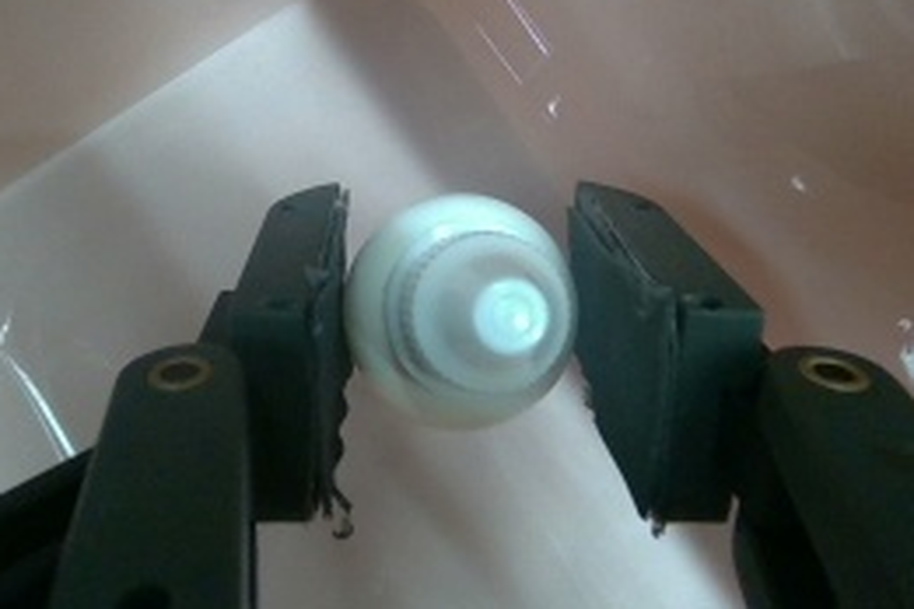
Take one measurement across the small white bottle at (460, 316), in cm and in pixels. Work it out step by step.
True size ≈ 2.5 cm
Edge pixels: (460, 197), (460, 425)
Size in the image = 425 - 197 = 228 px
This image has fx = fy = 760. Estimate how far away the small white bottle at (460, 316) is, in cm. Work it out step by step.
Depth = focal length × true size / size in the image = 760 × 2.5 / 228 = 8.3 cm
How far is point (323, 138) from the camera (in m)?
0.147
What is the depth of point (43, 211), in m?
0.144
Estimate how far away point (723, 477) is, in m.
0.077
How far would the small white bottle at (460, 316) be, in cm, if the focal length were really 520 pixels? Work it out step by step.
Depth = focal length × true size / size in the image = 520 × 2.5 / 228 = 5.7 cm
